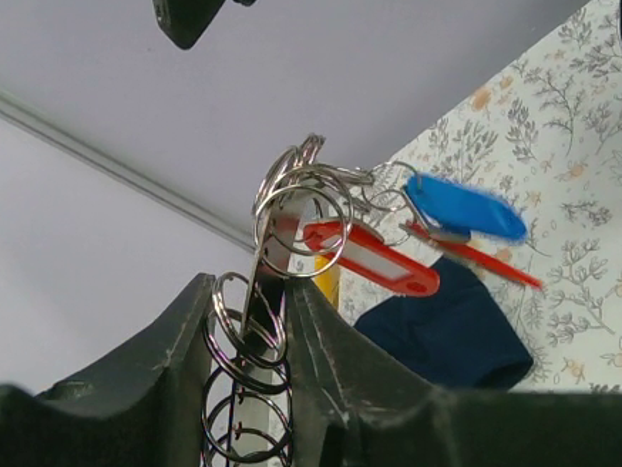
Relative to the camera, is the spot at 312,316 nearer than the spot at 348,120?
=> yes
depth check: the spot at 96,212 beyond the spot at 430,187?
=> yes
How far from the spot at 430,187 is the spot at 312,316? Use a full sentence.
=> Taking depth into account, the spot at 312,316 and the spot at 430,187 are 7.3cm apart.
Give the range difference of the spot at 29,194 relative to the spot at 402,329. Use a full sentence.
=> The depth gap between the spot at 402,329 and the farther spot at 29,194 is 27.2cm.
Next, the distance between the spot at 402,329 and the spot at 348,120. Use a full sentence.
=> From the spot at 402,329 to the spot at 348,120 it is 40.5cm.
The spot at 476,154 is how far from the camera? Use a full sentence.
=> Measured from the camera, the spot at 476,154 is 68.7cm away.
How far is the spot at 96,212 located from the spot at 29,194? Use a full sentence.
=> The vector from the spot at 96,212 to the spot at 29,194 has a length of 11.1cm.
